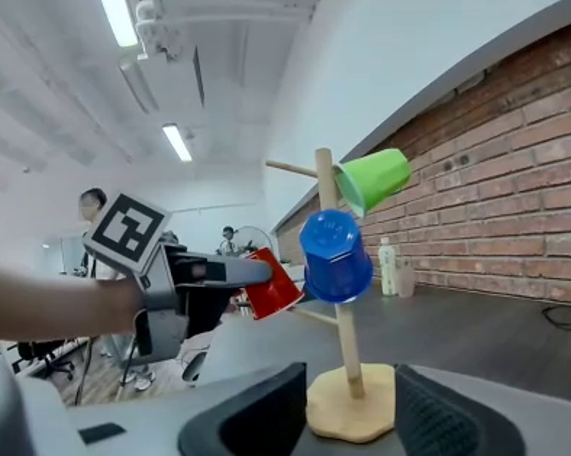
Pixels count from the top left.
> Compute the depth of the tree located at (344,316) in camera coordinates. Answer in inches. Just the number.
9.7
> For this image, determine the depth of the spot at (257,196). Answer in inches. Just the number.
204.3
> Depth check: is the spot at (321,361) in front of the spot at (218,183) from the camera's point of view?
Yes.
